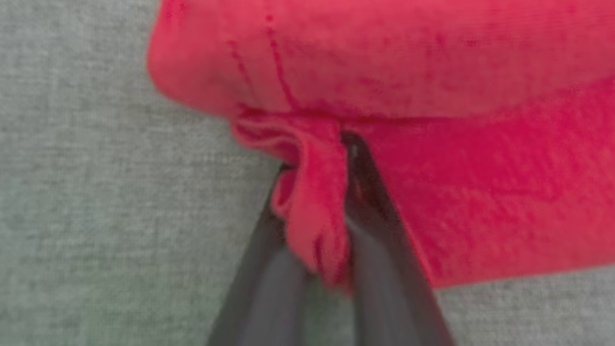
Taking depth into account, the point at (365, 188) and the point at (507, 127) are 3.4 cm apart.
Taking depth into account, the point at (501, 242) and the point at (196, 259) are 5.9 cm apart.
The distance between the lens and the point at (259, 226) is 7.9 cm.
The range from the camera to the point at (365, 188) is 8.3 cm.
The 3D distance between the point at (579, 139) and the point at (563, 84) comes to 1.2 cm.
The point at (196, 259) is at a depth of 9.0 cm.
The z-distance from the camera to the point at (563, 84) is 9.1 cm.
